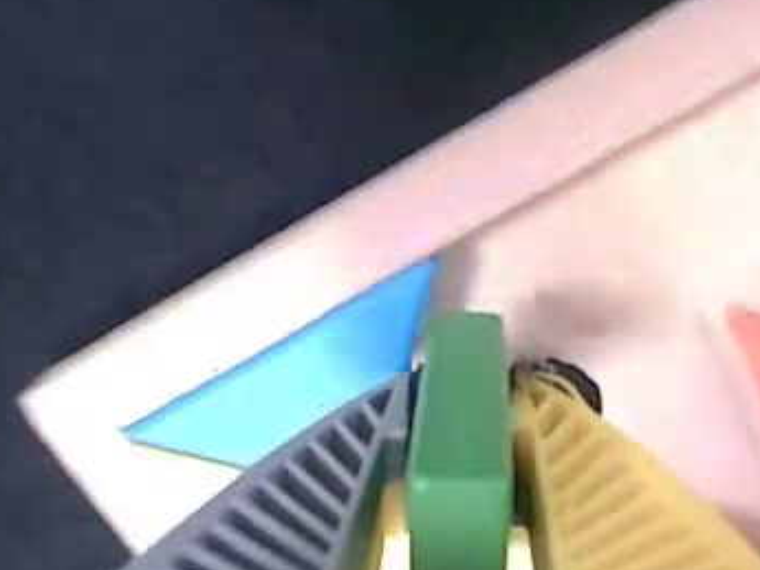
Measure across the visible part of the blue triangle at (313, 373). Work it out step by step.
Real span ≈ 3.7 cm
Edges: (175, 453), (424, 311)
Span in the image = √((424 - 175)² + (453 - 311)²) = 287 px
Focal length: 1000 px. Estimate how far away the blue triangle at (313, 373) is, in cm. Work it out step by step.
Distance from the camera = focal length · real span / span in the image = 1000 · 3.7 / 287 = 12.9 cm
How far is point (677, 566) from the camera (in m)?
0.09
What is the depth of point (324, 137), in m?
0.12
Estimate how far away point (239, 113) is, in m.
0.12
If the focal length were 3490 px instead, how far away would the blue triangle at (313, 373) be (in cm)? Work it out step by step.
Distance from the camera = focal length · real span / span in the image = 3490 · 3.7 / 287 = 45.0 cm
